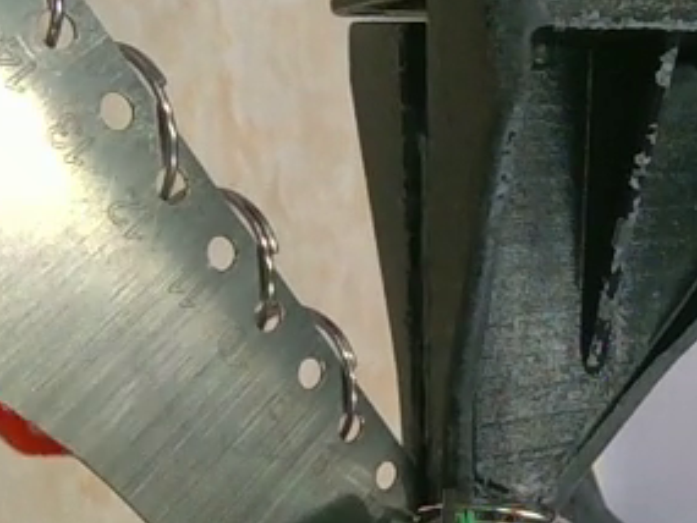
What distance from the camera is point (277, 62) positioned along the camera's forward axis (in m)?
0.49

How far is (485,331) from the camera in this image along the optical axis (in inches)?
5.55

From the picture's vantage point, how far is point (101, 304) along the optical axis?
0.12 meters

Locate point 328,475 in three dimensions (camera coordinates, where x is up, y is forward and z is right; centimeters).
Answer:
(-2.9, 14.0, -0.2)

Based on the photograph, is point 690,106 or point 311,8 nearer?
point 690,106

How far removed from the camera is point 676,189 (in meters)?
0.15

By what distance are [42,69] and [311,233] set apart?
39.3cm

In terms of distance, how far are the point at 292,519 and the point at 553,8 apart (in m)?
0.07

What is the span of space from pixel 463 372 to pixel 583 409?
22 millimetres

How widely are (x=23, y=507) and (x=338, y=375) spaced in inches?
10.41

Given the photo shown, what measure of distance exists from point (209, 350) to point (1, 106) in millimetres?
35

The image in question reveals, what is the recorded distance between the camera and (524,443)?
0.483 feet

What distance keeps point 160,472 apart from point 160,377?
0.01 meters

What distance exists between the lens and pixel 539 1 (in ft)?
0.40

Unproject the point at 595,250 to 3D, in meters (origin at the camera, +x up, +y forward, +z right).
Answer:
(0.001, 0.144, 0.034)

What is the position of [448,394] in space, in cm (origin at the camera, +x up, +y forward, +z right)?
(-1.8, 14.2, 1.4)

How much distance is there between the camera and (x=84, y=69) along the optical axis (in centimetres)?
11.6

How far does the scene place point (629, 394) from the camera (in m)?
0.15

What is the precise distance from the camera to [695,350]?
78.7 cm

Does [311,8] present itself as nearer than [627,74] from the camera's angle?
No
